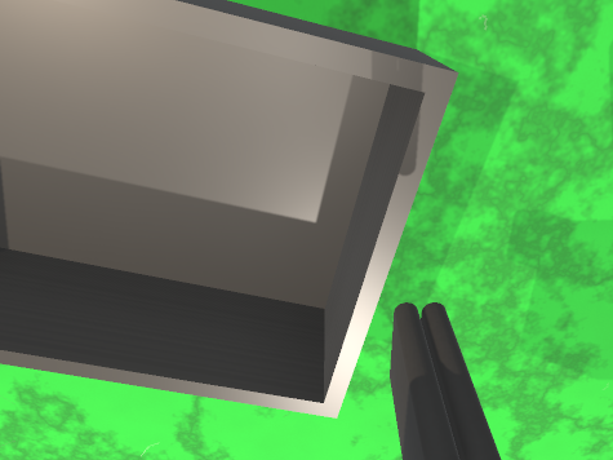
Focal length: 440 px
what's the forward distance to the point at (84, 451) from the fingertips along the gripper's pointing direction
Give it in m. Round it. 0.09
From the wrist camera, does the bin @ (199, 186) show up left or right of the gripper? left
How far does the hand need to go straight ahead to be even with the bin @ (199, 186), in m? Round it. 0.09
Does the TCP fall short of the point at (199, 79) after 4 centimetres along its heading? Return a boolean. True
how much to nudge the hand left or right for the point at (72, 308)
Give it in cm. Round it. 11 left
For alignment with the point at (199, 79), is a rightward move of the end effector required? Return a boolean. False
